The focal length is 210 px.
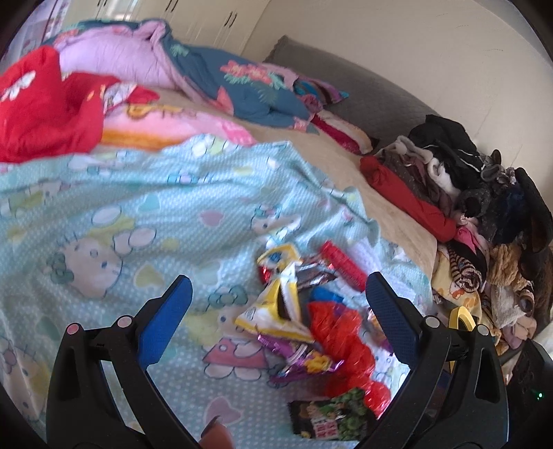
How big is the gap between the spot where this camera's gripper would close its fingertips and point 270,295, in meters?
0.08

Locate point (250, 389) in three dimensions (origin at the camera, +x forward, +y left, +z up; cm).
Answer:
(14.1, 2.3, -14.8)

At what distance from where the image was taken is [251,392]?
0.456ft

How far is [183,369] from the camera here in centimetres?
13.3

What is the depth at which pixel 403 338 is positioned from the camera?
64 millimetres

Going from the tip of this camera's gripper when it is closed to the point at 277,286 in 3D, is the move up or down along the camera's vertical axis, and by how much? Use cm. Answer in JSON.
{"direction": "down", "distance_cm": 3.3}

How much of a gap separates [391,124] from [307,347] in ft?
5.08

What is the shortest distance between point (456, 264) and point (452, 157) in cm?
50.0

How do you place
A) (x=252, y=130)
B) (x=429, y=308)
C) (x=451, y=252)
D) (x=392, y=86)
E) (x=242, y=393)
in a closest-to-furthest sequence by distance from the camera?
(x=242, y=393)
(x=429, y=308)
(x=252, y=130)
(x=451, y=252)
(x=392, y=86)

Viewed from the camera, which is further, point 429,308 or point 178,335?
point 429,308

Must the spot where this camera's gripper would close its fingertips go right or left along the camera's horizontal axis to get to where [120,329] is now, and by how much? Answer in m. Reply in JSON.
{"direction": "left", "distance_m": 0.057}

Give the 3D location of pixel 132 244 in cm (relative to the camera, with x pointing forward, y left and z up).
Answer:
(18.8, 15.3, -2.6)

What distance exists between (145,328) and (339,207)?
393mm

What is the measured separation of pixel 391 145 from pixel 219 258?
97.4cm

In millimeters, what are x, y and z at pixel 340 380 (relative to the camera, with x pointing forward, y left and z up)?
(141, -56, -141)

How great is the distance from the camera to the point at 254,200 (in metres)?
0.33

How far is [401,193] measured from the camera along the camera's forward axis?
2.409 feet

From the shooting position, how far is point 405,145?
842 mm

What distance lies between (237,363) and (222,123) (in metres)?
0.48

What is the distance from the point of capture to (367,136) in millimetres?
1286

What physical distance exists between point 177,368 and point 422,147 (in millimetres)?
1183

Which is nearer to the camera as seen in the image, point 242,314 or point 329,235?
point 242,314

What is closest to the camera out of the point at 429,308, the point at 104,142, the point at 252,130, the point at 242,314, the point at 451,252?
the point at 242,314

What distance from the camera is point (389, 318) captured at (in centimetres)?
8.0

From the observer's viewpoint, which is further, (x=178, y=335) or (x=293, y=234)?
(x=293, y=234)

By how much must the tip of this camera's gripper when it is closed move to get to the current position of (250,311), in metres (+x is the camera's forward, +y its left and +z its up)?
(0.060, 0.025, -0.053)

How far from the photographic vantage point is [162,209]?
238 mm
